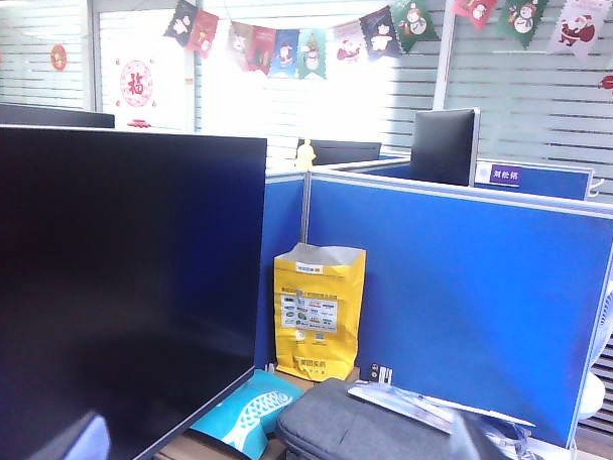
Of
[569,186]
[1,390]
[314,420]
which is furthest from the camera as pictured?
[569,186]

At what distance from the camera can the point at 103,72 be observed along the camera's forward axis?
10.310ft

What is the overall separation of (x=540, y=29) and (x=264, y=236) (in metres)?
1.79

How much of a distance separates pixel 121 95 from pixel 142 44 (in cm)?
36.8

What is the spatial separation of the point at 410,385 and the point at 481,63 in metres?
1.71

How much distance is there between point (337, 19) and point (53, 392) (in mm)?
2338

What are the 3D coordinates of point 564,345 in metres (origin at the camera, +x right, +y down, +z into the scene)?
(0.459, 0.206, 0.804)

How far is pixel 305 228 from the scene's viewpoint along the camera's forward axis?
102.4 centimetres

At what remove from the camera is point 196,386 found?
58.4 cm

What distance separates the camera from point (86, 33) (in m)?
3.11

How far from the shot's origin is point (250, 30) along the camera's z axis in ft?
8.50

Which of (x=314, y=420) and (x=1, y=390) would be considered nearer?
(x=1, y=390)

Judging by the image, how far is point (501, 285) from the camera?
2.754ft

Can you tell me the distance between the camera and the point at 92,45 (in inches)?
123.20

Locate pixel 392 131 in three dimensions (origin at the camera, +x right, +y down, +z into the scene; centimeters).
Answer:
(43.7, -49.9, 231.6)

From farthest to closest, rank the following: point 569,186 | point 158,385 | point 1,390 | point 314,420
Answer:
point 569,186, point 314,420, point 158,385, point 1,390

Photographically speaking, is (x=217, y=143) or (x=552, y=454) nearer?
(x=217, y=143)

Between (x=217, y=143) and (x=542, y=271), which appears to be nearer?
(x=217, y=143)

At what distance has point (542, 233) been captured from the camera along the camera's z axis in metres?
0.80

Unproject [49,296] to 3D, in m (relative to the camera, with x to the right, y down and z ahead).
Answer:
(-0.213, 0.055, 0.388)

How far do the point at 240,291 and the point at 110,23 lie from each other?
303.6 cm

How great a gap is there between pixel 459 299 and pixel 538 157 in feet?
4.88

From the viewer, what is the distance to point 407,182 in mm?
920
